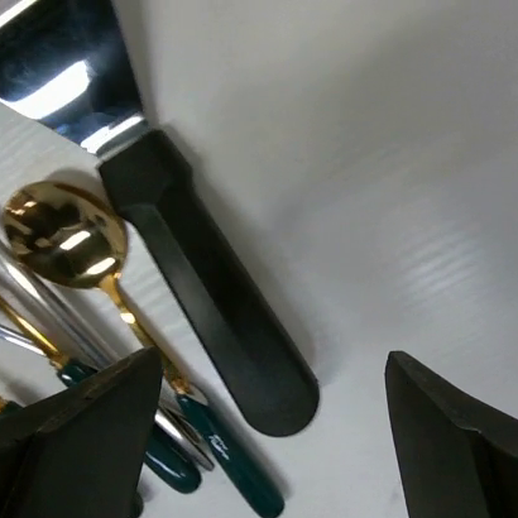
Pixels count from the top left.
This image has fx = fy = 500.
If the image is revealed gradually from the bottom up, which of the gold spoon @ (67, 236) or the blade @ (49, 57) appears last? the blade
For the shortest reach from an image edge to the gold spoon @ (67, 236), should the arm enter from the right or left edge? left
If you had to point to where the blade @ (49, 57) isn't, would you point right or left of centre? right
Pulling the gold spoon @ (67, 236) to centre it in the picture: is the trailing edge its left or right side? left
